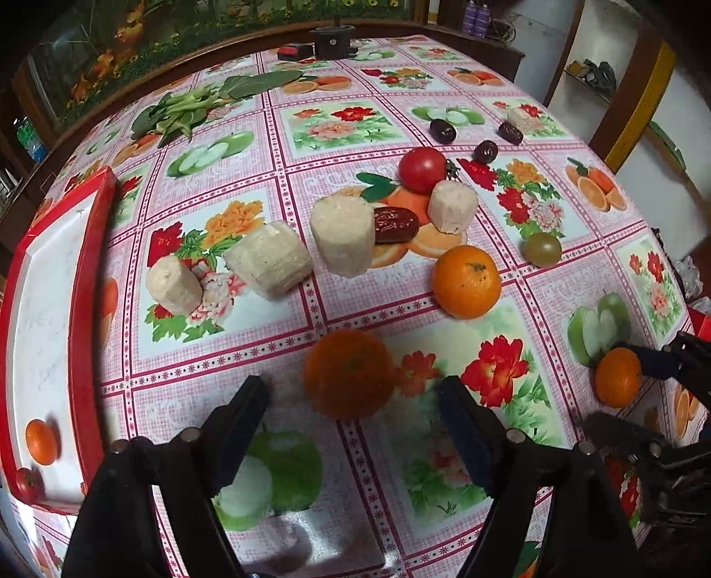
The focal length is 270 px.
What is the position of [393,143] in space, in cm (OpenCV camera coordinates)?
(3.4, -13.1, 19.1)

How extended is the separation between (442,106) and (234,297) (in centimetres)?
28.4

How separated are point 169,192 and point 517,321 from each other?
26.6cm

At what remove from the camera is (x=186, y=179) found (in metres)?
0.18

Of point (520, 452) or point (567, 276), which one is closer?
point (520, 452)

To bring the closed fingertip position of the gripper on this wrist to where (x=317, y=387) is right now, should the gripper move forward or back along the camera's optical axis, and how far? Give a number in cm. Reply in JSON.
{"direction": "back", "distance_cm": 3.1}

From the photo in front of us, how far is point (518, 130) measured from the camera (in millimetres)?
192

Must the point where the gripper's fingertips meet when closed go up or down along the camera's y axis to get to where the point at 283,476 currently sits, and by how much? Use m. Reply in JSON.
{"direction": "down", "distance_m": 0.041}

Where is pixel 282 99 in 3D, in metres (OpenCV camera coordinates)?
(-0.075, -0.226, 0.229)

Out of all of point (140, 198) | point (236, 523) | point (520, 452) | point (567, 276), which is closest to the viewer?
point (520, 452)

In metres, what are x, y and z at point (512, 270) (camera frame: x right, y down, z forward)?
(0.099, -0.022, 0.146)

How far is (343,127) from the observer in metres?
0.20

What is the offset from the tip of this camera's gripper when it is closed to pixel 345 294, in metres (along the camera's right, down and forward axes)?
(-0.003, -0.041, 0.008)

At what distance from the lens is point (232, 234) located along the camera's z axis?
6.03 inches

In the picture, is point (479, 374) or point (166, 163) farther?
point (166, 163)

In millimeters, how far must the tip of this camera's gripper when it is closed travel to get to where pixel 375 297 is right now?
42

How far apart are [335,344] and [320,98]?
27.0cm

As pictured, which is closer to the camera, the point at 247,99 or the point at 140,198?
the point at 140,198

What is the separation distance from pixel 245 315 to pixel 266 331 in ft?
0.05

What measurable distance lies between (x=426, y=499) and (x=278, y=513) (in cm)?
6.7

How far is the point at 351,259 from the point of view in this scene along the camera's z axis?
12.5cm

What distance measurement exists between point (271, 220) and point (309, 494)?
15.1 cm

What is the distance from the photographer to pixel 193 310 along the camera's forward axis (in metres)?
0.13

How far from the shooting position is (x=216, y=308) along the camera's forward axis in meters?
0.13

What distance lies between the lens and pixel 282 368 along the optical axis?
12.3 centimetres

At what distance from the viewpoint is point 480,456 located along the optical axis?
0.07m

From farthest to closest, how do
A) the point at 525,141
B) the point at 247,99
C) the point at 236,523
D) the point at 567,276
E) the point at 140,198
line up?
the point at 247,99 → the point at 525,141 → the point at 140,198 → the point at 567,276 → the point at 236,523
